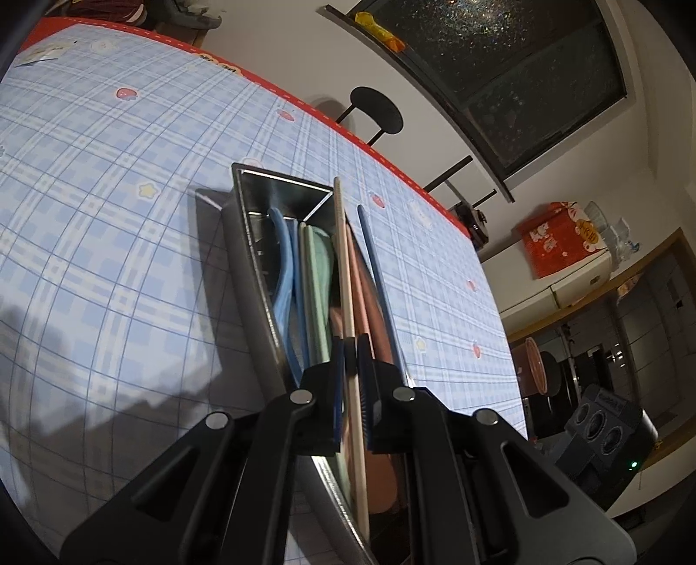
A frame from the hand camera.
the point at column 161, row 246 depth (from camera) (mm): 137
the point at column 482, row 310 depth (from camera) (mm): 478
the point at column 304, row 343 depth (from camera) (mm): 158
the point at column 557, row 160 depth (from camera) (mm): 1219
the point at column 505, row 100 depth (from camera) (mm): 1057
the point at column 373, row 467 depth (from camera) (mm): 134
